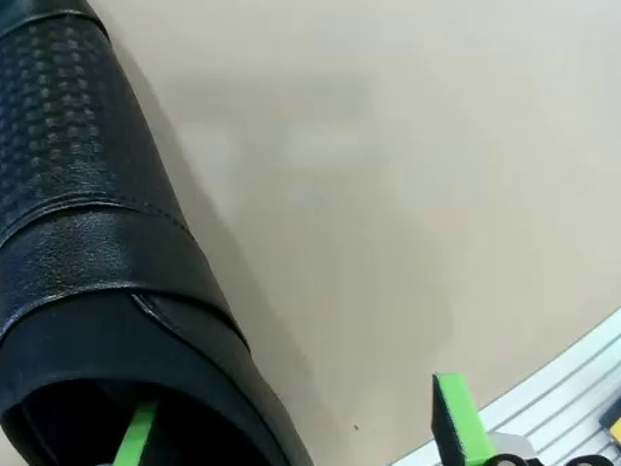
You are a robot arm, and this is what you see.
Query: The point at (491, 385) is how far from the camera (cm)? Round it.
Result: 23 cm.
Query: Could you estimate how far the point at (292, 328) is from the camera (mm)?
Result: 207 mm.
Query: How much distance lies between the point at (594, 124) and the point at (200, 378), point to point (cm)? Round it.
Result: 22 cm.
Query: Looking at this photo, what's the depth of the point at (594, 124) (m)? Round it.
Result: 0.22 m.
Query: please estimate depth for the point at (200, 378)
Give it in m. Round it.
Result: 0.11 m.
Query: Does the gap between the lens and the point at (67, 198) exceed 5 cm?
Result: Yes.
